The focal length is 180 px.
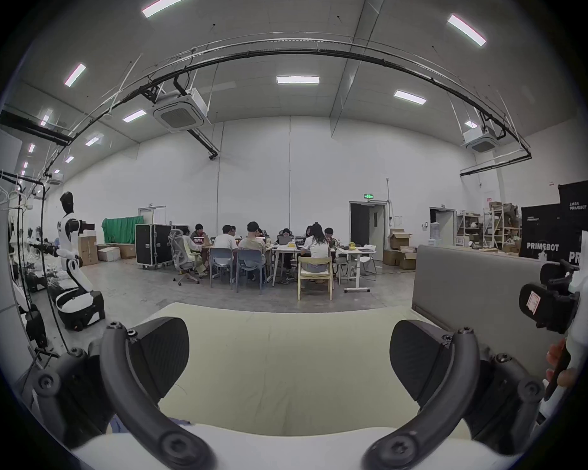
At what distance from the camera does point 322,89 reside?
14.641 feet

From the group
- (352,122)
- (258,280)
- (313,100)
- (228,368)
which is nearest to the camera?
(228,368)

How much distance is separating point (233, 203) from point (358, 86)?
18.777 ft

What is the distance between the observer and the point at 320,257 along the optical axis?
112.26 inches

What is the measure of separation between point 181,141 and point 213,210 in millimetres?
3527

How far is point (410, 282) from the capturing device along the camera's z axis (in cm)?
342.1

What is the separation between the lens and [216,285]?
344.7 centimetres

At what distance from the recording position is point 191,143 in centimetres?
594.1

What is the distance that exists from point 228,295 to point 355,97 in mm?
6703

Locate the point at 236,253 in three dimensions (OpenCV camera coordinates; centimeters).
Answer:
(-112.3, 36.7, 339.9)

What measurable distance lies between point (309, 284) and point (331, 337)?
287.5 cm

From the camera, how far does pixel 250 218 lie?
601.5cm

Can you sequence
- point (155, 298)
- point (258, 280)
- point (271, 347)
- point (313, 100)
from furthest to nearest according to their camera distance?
point (313, 100) → point (258, 280) → point (155, 298) → point (271, 347)

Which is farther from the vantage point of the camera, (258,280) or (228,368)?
(258,280)

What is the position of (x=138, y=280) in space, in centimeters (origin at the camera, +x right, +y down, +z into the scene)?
(-353.7, 105.7, 300.9)

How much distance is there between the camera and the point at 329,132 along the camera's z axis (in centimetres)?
600.5

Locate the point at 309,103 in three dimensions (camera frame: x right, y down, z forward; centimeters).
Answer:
(56.6, -461.1, 522.7)

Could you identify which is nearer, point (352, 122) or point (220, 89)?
point (220, 89)

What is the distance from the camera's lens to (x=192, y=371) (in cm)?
56.4

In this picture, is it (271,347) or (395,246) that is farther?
(395,246)

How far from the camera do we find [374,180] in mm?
6060

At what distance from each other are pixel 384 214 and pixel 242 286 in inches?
217.55

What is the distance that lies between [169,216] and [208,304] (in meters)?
5.361
